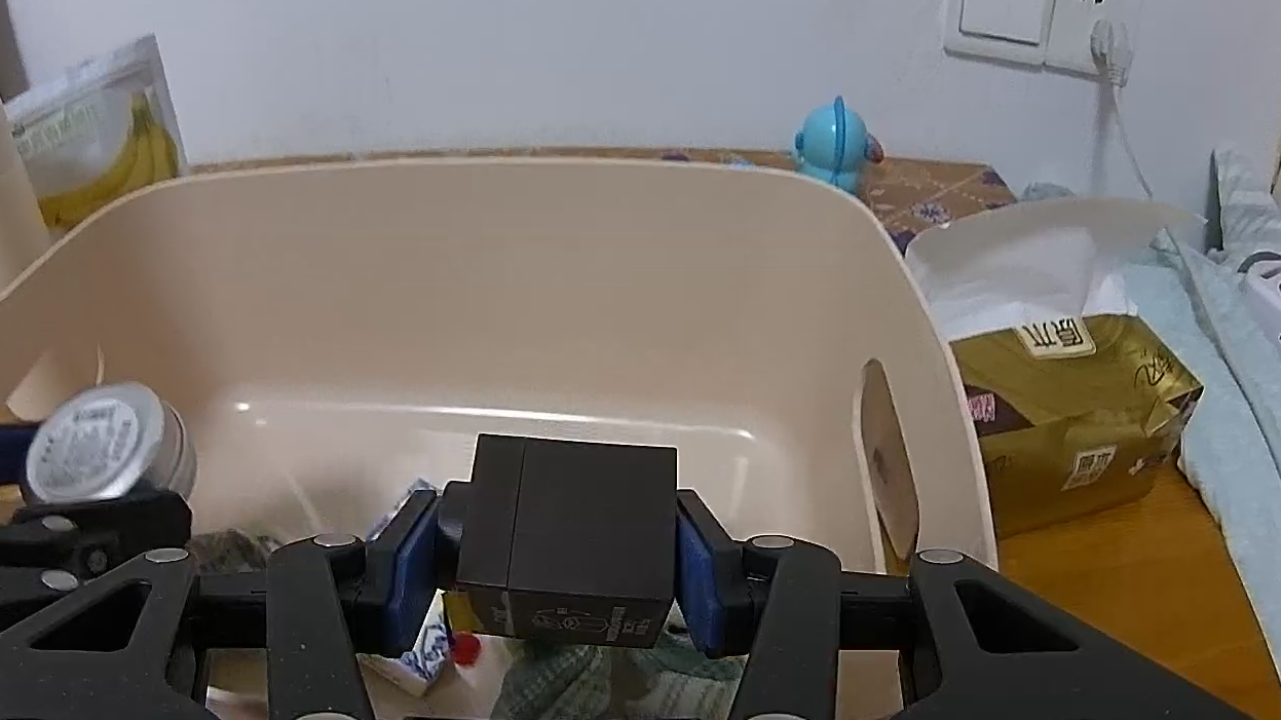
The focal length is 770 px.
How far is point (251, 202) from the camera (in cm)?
28.6
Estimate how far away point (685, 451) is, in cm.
30.4
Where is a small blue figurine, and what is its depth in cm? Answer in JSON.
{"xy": [835, 145], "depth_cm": 44.1}
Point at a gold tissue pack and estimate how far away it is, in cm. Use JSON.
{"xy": [1066, 391], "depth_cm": 23.0}
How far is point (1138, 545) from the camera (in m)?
0.242
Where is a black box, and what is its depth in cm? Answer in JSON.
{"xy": [563, 556], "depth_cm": 11.9}
